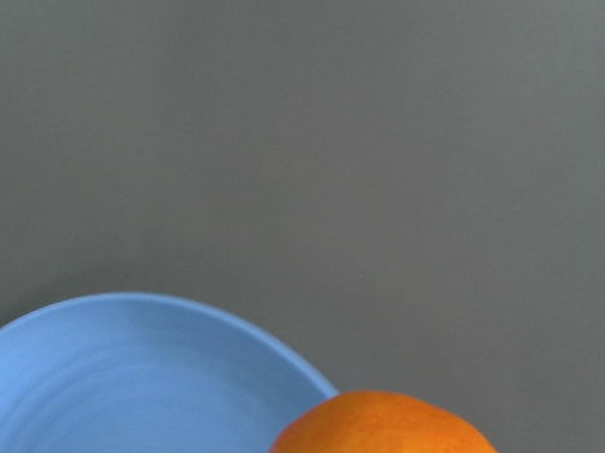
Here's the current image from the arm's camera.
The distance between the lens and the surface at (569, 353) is 8.1 inches.
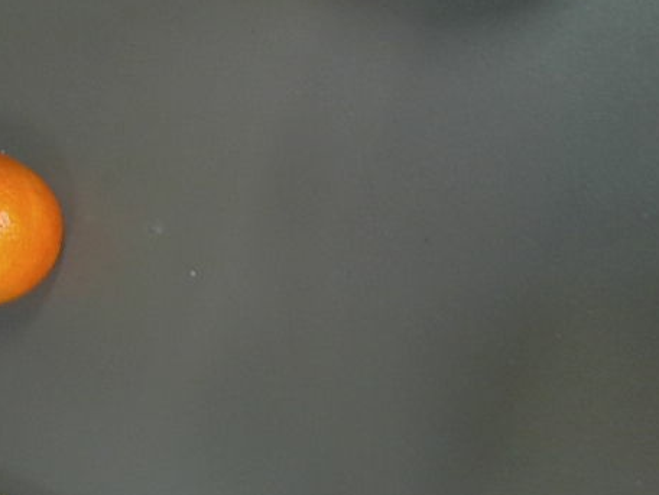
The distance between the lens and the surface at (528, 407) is 11.3 inches.
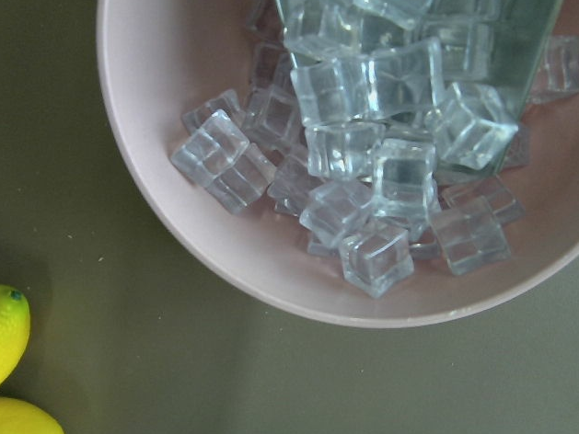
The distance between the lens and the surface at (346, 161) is 6.5 inches.
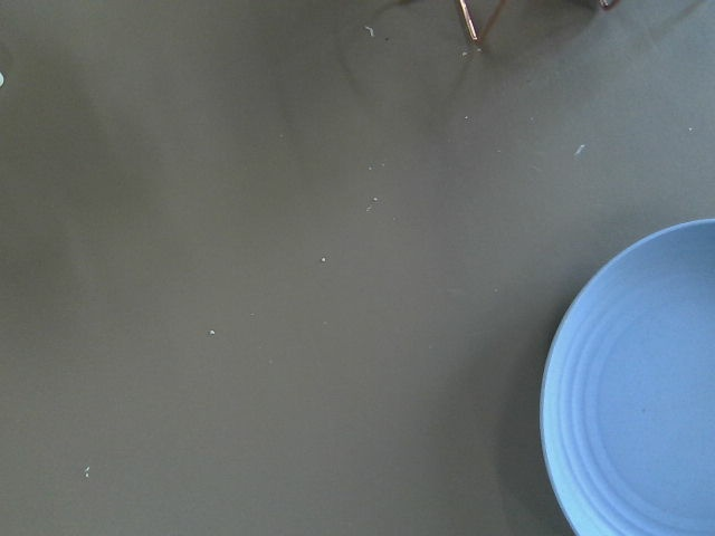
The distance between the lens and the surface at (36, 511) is 11.7 inches.
